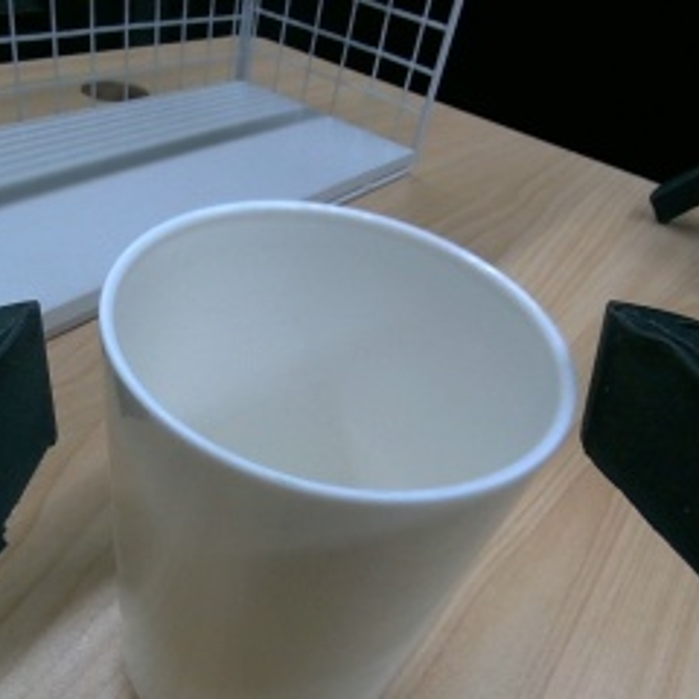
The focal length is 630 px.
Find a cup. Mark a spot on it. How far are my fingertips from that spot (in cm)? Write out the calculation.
Where the fingertips would meet: pixel (331, 385), depth ≈ 11.2 cm
Cup: pixel (339, 368), depth ≈ 14.1 cm
Ahead = object depth − fingertip depth = 14.1 − 11.2 = 2.9 cm
Right of the fingertips ≈ 0.5 cm
Down from the fingertips ≈ -0.2 cm
Straight-line distance = √(ahead² + right² + down²) = √(2.9² + 0.5² + (-0.2)²) = 2.9 cm
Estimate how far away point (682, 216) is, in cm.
45.6
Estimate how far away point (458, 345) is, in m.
0.122
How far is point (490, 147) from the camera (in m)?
0.509
